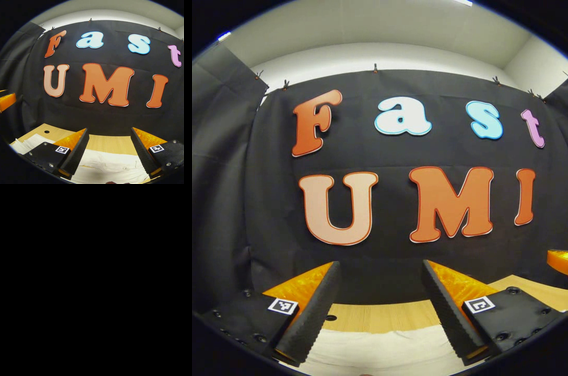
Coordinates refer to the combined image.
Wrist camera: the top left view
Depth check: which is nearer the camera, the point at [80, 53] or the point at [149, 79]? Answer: the point at [149, 79]
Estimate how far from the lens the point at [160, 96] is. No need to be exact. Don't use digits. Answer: four hundred eighty-four millimetres
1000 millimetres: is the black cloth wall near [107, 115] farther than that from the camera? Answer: no
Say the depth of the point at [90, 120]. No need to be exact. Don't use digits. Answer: six hundred twenty-two millimetres
